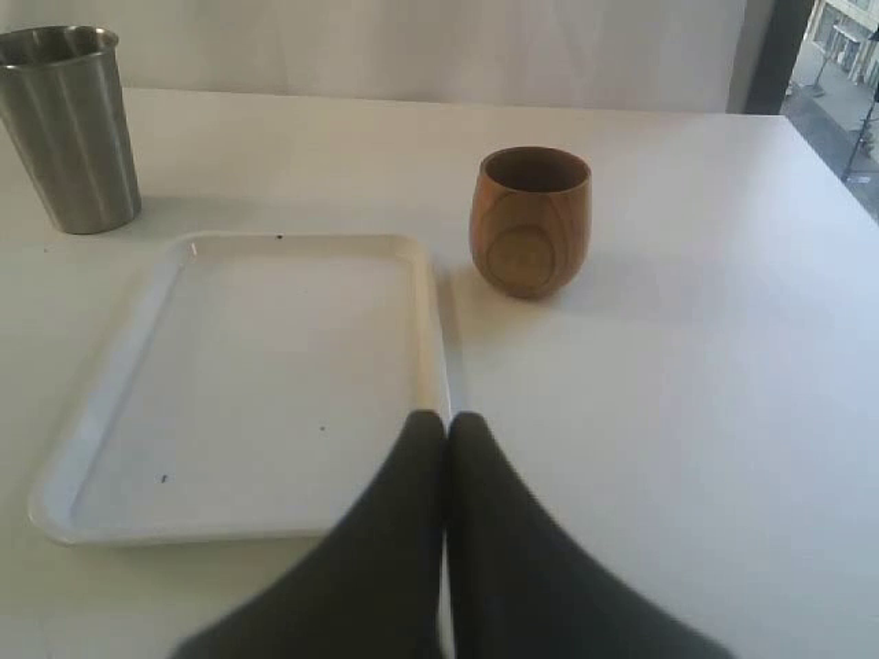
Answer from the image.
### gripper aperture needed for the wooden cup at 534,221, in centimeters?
8

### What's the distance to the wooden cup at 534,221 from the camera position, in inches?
16

